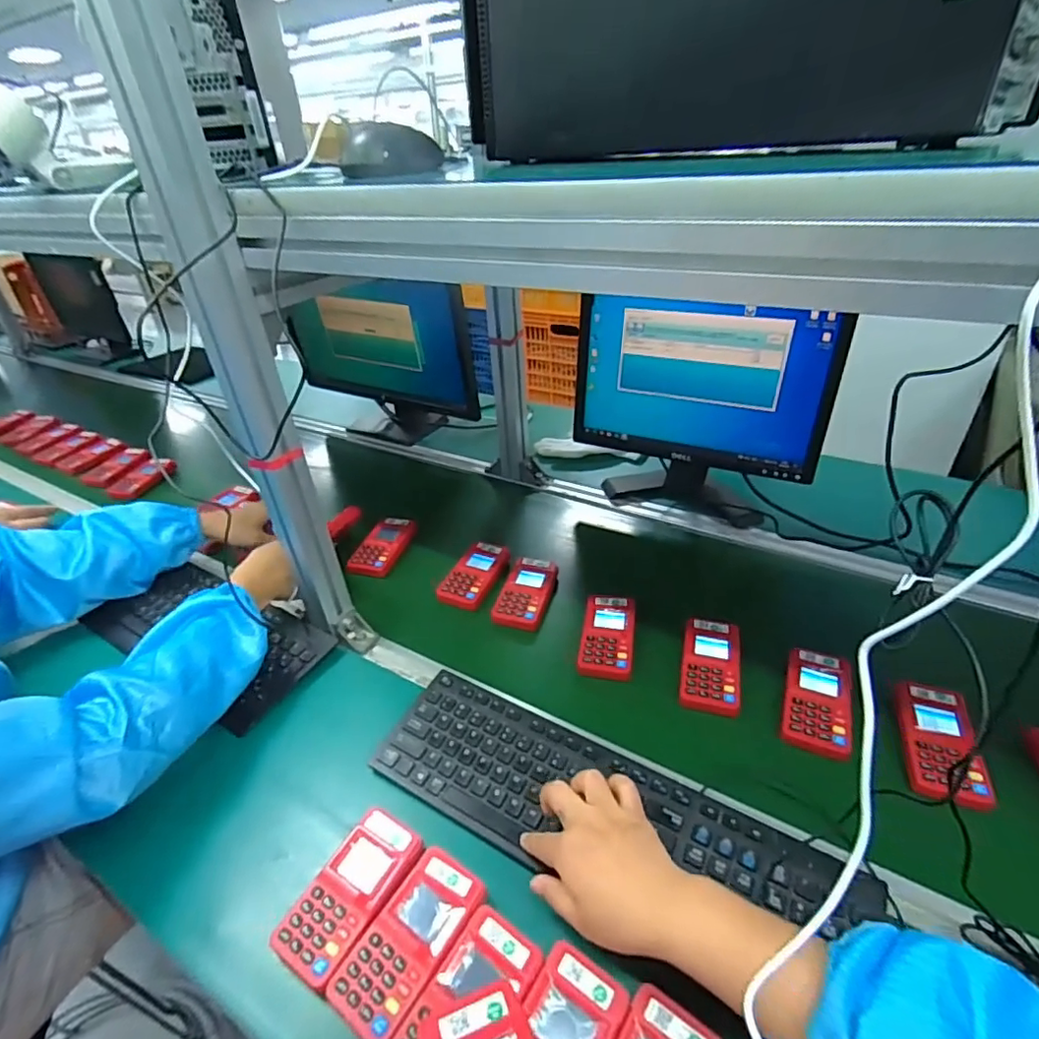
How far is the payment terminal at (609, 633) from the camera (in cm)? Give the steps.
Endpoints: (606, 596), (606, 679)
True size ≈ 10.4 cm
Size in the image = 679 - 596 = 83 px
Focal length ≈ 550 px
Depth = focal length × true size / size in the image = 550 × 10.4 / 83 = 68.9 cm
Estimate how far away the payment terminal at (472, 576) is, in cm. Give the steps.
Endpoints: (496, 545), (451, 606)
True size ≈ 10.9 cm
Size in the image = √((496 - 451)² + (606 - 545)²) = 76 px
Depth = focal length × true size / size in the image = 550 × 10.9 / 76 = 78.9 cm
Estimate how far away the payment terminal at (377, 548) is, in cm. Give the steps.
Endpoints: (402, 519), (363, 575)
True size ≈ 10.8 cm
Size in the image = √((402 - 363)² + (575 - 519)²) = 68 px
Depth = focal length × true size / size in the image = 550 × 10.8 / 68 = 87.4 cm
